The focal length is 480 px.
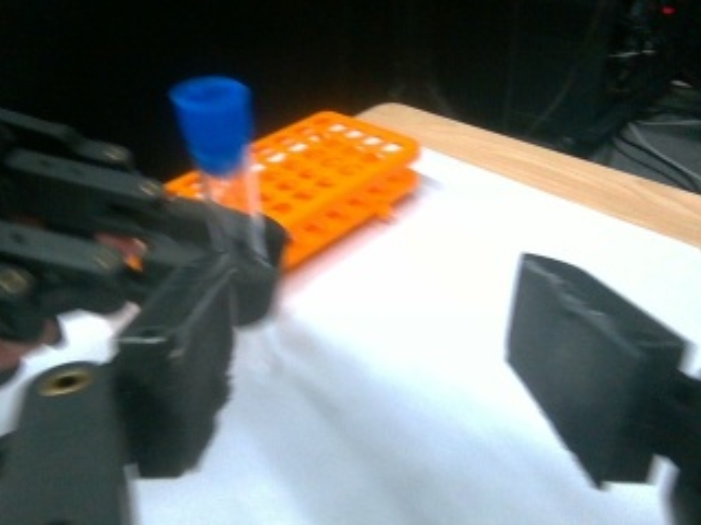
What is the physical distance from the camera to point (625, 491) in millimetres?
214

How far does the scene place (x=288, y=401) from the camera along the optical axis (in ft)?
0.879

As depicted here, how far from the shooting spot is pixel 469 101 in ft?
5.004

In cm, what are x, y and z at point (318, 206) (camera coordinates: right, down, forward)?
(-2.3, -3.9, 33.1)

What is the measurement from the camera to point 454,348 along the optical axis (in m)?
0.284

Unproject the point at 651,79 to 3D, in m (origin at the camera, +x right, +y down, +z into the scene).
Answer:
(1.035, -0.631, 1.685)

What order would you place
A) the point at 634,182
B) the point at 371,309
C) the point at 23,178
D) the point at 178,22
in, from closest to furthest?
1. the point at 23,178
2. the point at 371,309
3. the point at 634,182
4. the point at 178,22

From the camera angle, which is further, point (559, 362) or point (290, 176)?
point (290, 176)

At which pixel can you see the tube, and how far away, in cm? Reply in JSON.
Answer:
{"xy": [220, 141], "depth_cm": 10.7}

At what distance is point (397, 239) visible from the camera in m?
0.369

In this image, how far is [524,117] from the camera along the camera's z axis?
1.486 m

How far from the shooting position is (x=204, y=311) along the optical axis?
0.077m

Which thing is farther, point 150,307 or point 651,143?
point 651,143

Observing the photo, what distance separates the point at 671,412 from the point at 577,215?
0.327 meters

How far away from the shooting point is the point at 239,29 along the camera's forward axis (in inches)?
45.25

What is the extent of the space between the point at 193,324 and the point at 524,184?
381 mm

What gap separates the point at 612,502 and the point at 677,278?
0.529ft

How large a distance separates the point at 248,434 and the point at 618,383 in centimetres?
22.1
